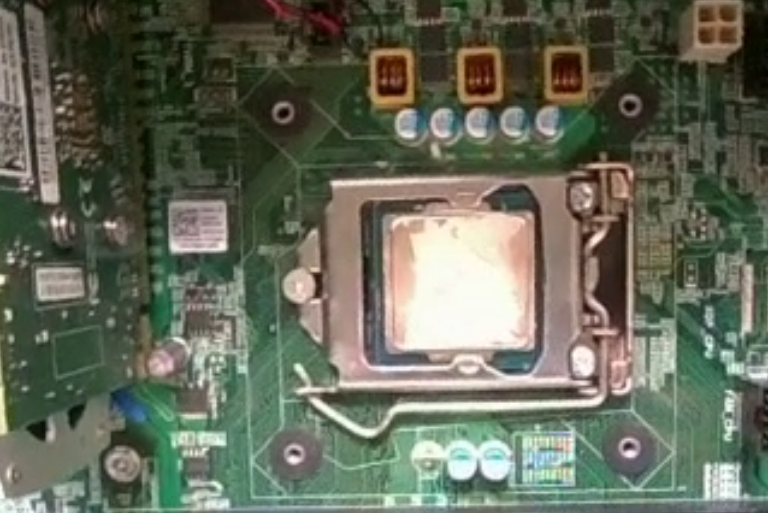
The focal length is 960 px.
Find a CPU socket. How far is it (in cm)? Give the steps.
Location: (458, 287)
Edge pixels: (298, 311), (630, 288)
Size in pixels = sqrt((630 - 298)^2 + (311 - 288)^2) = 333 px
Real size: about 7.3 cm
Distance = focal length * real size / size in pixels = 960 * 7.3 / 333 = 21.0 cm
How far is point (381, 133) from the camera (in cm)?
20.6
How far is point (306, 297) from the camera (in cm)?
20.8
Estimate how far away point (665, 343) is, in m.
0.21
